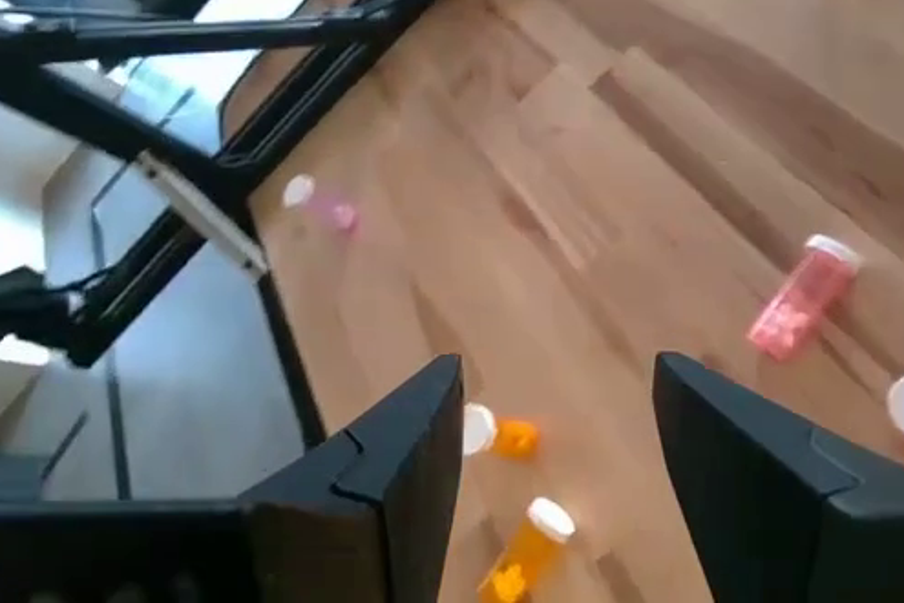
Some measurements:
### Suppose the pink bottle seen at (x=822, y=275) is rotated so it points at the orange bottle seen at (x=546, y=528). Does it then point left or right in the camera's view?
left

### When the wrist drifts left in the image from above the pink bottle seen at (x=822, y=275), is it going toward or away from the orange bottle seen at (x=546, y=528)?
toward

